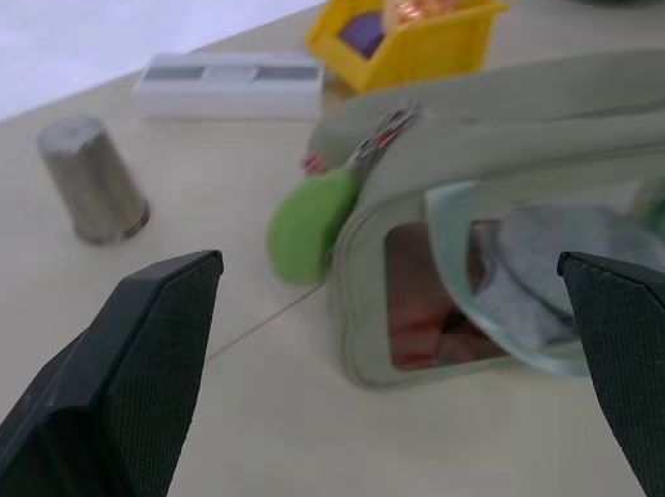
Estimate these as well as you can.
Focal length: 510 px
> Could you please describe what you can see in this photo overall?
A grey-green zippered pouch with a clear window lies on a pale surface, with a bright green tag attached near its zipper and some fabric-like items visible through the window. A metallic cylinder, a white rectangular object and a yellow bin holding a few items are nearby. Two dark gripper fingers reach in from the lower left and right, and the picture is somewhat blurry.
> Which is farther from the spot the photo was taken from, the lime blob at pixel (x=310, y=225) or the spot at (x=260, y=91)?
The spot at (x=260, y=91).
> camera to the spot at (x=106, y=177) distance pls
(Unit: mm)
Roughly 386 millimetres.
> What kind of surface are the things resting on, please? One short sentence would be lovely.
They are resting on a pale, smooth, beige-grey surface with a thin seam.
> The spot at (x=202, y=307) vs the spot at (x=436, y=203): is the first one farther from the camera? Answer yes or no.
No.
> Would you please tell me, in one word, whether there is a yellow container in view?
Yes
